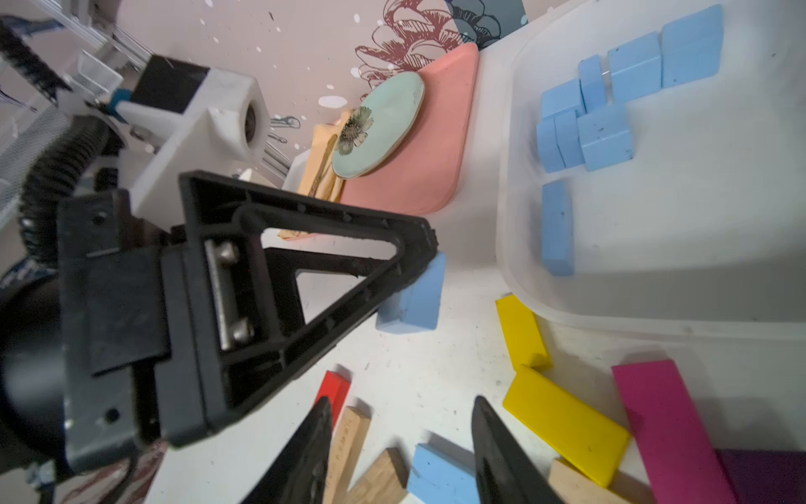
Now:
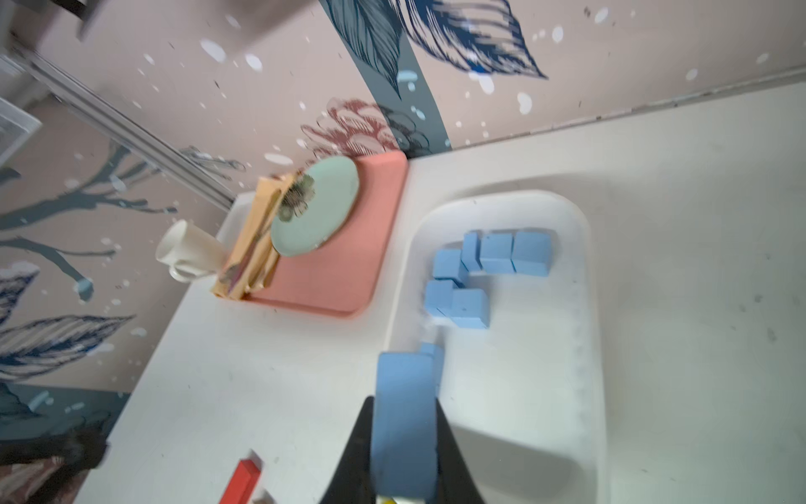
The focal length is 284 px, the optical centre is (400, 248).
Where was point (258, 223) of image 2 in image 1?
[318, 167]
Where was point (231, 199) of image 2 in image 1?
[287, 166]
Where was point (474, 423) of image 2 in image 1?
[641, 263]
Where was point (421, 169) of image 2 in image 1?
[496, 51]
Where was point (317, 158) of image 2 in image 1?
[371, 89]
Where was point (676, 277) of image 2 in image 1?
out of view
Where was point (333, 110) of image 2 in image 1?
[389, 13]
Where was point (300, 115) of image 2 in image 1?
[354, 34]
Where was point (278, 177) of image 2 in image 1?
[333, 123]
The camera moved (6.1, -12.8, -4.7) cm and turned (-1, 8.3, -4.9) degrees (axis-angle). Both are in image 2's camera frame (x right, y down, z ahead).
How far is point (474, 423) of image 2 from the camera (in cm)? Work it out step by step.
Same point in image 1: (641, 263)
Lens distortion: small, but non-square pixels can throw off triangulation
Depth by eye ≈ 25.4 cm
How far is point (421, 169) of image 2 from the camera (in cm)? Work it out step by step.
Same point in image 1: (496, 51)
Lens distortion: small, but non-square pixels can throw off triangulation
Depth by eye ≈ 43.9 cm
